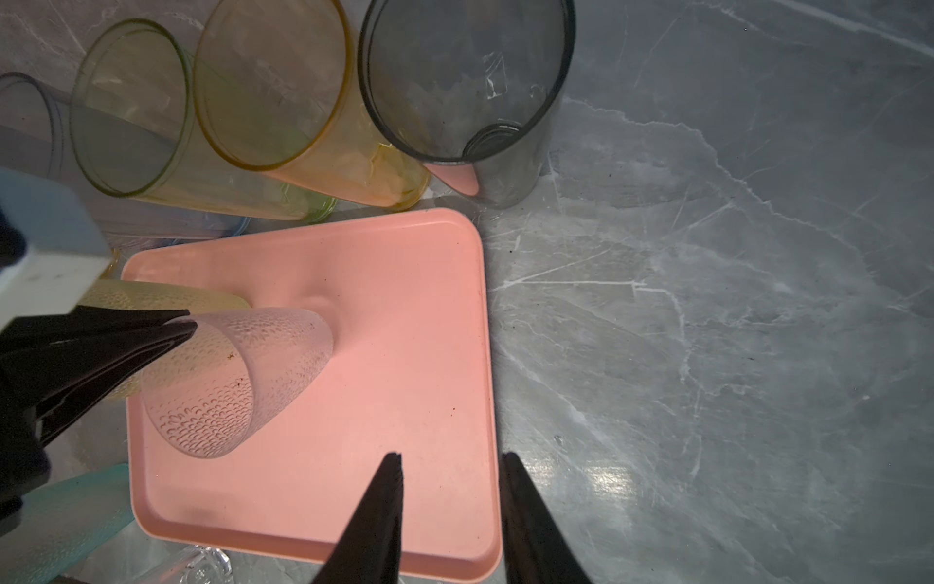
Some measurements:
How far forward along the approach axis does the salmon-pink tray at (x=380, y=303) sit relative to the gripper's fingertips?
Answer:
180 mm
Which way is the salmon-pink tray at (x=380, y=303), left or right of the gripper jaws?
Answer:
left
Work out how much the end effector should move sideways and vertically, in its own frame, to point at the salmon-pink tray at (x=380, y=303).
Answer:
left by 68 mm; down by 49 mm
